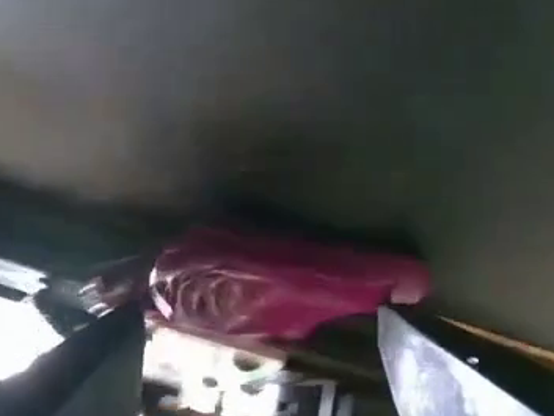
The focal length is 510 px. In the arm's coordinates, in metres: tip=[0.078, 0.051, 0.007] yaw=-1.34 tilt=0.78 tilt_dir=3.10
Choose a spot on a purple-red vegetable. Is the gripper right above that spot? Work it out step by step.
Purple-red vegetable: at (278, 291)
Going straight down, the gripper lands at: (266, 321)
Gap right in the image ≈ 0.001 m
Gap up in the image ≈ 0.010 m
Image right, in the arm's axes = (cos(yaw), sin(yaw)) = (cos(-1.34), sin(-1.34)) = (0.229, -0.973)
Image up, in the arm's axes = (-sin(yaw), cos(yaw)) = (0.973, 0.229)
Move = gap right · image right + gap up · image up = 0.001 · (0.229, -0.973) + 0.010 · (0.973, 0.229) = (0.010, 0.001) m
Goal = tip + move = (0.078, 0.051) + (0.010, 0.001) = (0.088, 0.052) m
Length of the move = √(0.010² + 0.001²) = 0.010 m
Lined up (within 0.02 m)? 0.010 < 0.02, so yes
